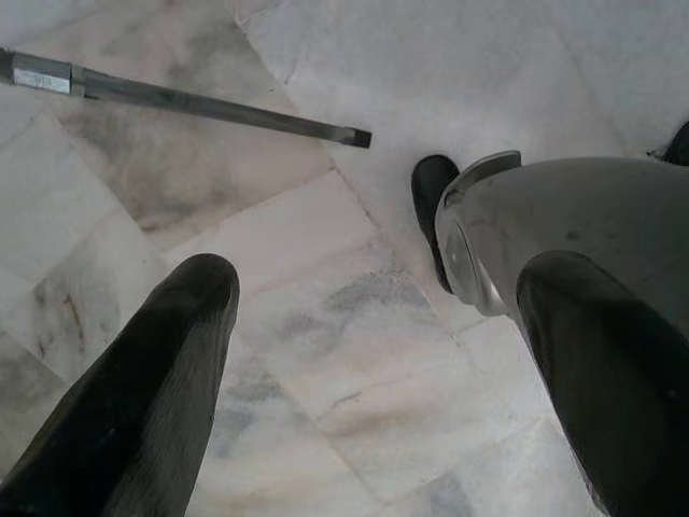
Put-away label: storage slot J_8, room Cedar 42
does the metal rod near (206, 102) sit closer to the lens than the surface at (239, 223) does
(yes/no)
yes
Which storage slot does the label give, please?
The label gives storage slot J_8.
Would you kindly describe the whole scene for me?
The view looks down at a pale, veined marble floor, with two dark gripper fingers reaching in from the bottom. A slim dark grey bar with a pale label comes in from the upper left. On the right is a rounded grey object with a black part beside its end.
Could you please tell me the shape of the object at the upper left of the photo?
Long, thin and straight
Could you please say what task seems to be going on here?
An open gripper is being held above the floor near some objects, though its exact task isn't clear.
